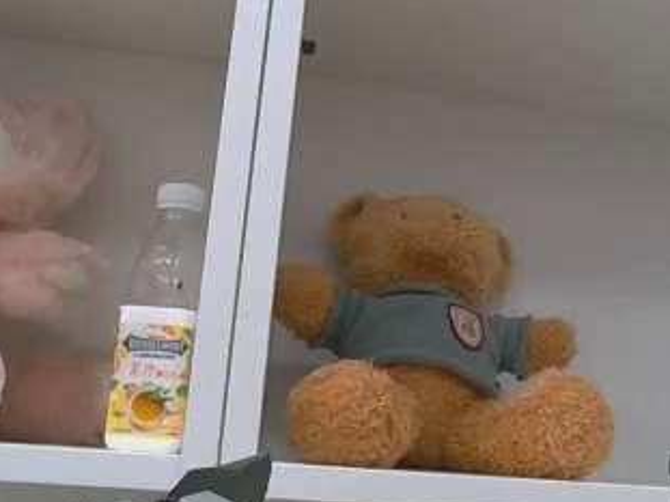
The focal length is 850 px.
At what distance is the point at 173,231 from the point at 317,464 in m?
0.205

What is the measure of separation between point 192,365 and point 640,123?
19.45 inches

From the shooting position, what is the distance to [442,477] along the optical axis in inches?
17.44

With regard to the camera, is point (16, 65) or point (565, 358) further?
point (16, 65)

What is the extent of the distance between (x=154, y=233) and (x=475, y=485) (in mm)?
282

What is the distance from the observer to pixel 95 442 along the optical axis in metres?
0.583

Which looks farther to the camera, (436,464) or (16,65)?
(16,65)

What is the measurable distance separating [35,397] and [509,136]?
44.0 centimetres

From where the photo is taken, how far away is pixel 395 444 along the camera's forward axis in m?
0.467

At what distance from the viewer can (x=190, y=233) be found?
0.587 metres

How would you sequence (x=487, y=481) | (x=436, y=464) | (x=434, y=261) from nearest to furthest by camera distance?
(x=487, y=481) → (x=436, y=464) → (x=434, y=261)

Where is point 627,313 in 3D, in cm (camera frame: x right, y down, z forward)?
(25.9, 5.5, 72.3)

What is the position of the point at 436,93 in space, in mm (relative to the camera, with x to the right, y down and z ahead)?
(91, -139, 751)

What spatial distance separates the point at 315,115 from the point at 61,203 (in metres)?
0.224

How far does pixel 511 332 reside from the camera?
0.612 meters

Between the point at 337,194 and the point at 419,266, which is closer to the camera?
the point at 419,266

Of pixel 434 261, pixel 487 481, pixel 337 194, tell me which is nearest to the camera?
pixel 487 481

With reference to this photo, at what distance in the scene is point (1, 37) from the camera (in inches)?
28.67

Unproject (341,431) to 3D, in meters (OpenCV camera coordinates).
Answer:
(0.004, 0.098, 0.456)

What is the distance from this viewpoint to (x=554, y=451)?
0.487 meters

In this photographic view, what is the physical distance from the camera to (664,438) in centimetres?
70.0

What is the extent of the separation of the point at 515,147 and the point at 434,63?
0.113 meters

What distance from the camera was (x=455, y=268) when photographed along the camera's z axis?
1.982 ft
